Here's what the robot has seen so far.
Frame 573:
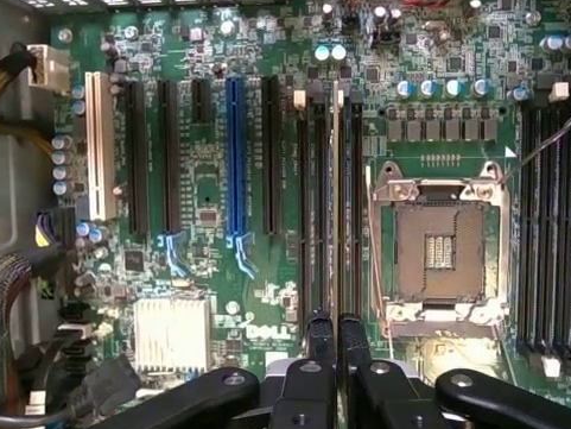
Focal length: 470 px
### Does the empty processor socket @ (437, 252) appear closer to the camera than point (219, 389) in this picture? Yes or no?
No

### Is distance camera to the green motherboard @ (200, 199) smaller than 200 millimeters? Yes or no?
No

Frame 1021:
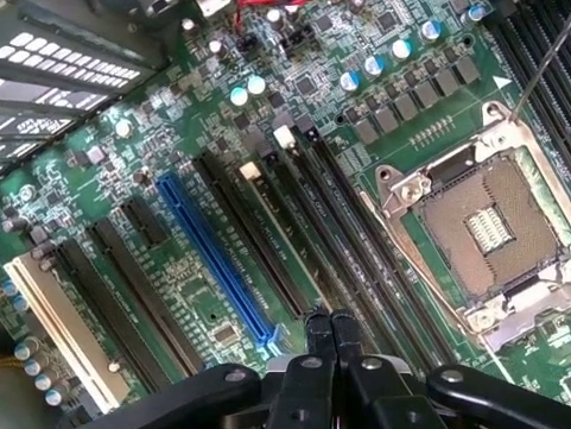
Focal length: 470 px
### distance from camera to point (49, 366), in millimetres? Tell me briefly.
I'd estimate 243 millimeters.

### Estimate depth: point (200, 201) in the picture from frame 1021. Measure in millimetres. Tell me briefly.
It's about 225 millimeters away.

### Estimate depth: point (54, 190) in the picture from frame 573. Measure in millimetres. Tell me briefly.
I'd estimate 293 millimeters.

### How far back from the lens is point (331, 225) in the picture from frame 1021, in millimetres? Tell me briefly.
About 219 millimeters.

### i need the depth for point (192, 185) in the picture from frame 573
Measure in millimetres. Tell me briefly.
281 millimeters from the camera.

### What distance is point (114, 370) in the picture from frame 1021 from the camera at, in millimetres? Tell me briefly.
That's 232 millimeters.

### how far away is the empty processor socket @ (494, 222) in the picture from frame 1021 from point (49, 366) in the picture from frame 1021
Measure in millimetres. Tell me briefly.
I'd say 232 millimeters.

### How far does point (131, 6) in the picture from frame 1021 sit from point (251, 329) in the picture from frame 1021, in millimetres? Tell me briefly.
My estimate is 151 millimeters.

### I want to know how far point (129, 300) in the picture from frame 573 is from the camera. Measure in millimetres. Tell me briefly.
295 millimeters, roughly.

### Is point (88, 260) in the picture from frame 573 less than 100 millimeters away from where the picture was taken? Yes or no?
No

